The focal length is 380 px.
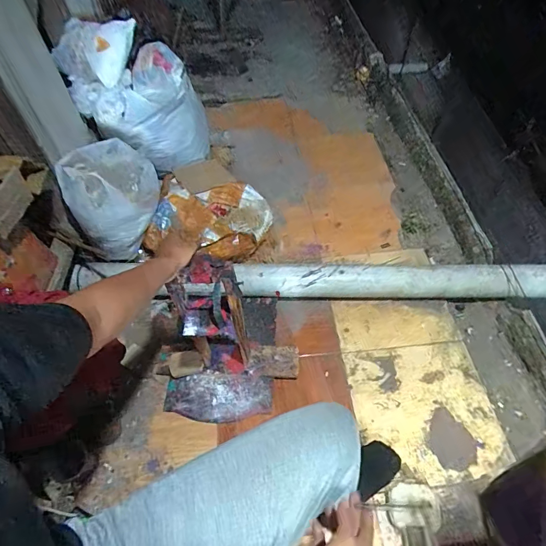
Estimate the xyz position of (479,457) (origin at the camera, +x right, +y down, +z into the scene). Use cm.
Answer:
(56.1, 50.0, 103.4)

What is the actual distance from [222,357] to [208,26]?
1.902 meters

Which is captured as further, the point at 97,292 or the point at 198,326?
the point at 198,326

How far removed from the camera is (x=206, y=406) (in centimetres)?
112.1

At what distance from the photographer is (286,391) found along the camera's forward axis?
1.148 metres

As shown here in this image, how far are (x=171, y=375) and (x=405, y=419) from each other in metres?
0.711

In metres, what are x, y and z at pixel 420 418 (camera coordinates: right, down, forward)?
(0.427, 0.423, 1.105)

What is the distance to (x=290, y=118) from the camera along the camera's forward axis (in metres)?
2.128

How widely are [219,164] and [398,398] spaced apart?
1214mm

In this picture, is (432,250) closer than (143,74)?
No

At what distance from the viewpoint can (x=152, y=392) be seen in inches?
45.86

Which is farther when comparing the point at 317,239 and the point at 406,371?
the point at 317,239

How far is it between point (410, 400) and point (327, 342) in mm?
297

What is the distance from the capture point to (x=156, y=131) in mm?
1302

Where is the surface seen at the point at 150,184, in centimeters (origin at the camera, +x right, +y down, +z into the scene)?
(-37.5, -27.0, 116.2)

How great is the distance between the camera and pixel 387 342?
1.245 metres

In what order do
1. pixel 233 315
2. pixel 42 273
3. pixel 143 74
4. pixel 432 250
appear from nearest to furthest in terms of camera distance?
pixel 233 315 → pixel 42 273 → pixel 143 74 → pixel 432 250

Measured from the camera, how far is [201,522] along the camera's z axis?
0.475 meters

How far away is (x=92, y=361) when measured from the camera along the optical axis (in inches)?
37.49

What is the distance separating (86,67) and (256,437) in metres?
1.325

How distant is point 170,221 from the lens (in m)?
1.329

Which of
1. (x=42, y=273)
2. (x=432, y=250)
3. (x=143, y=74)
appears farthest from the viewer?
(x=432, y=250)

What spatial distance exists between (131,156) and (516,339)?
130.0 cm
